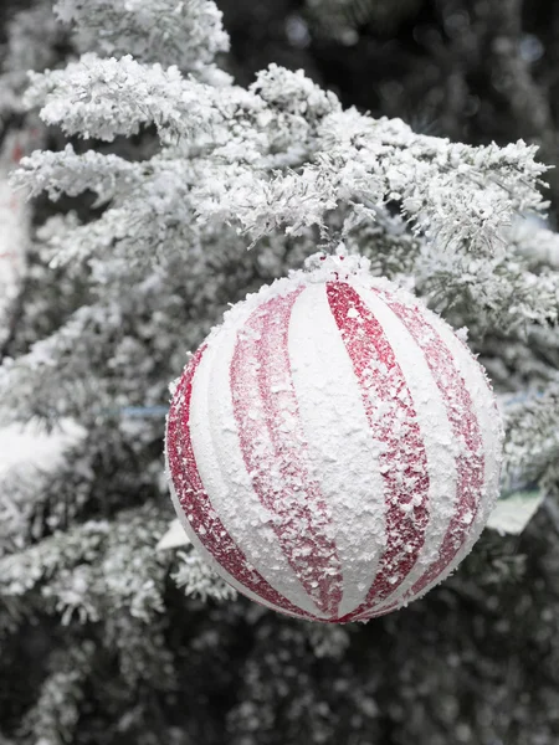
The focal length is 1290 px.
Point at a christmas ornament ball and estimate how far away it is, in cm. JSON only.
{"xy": [333, 446], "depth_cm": 36.9}
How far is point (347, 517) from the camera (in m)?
0.372
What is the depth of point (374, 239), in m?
0.487
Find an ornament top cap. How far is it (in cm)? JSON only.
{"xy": [334, 266], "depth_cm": 40.4}
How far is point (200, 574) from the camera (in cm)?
45.8
